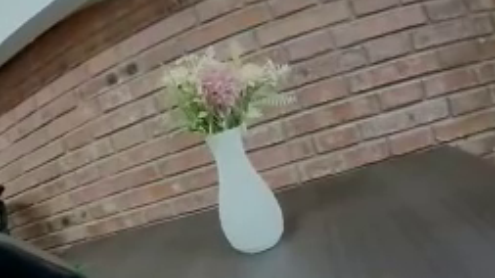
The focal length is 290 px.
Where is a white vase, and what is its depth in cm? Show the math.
Pixel: (249, 210)
Edge pixels: (218, 199), (265, 184)
Size in the image = sqrt((265 - 218)^2 + (199 - 184)^2) = 49 px
Actual size ≈ 7.9 cm
Distance from the camera = focal length * actual size / size in the image = 290 * 7.9 / 49 = 46.8 cm
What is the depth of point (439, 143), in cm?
65.8
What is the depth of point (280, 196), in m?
0.711
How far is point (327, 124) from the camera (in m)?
0.705
